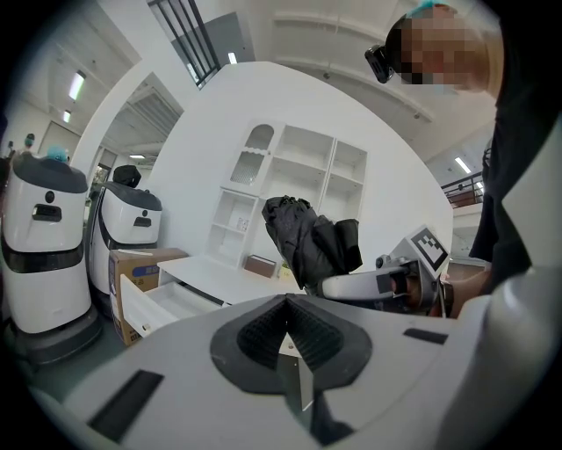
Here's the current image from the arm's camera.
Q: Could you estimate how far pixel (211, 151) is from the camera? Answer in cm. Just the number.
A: 117.8
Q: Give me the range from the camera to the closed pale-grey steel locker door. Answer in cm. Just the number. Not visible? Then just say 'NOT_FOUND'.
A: NOT_FOUND
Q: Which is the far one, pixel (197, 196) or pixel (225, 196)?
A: pixel (197, 196)
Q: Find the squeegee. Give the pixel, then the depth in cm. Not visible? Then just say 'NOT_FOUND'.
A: NOT_FOUND
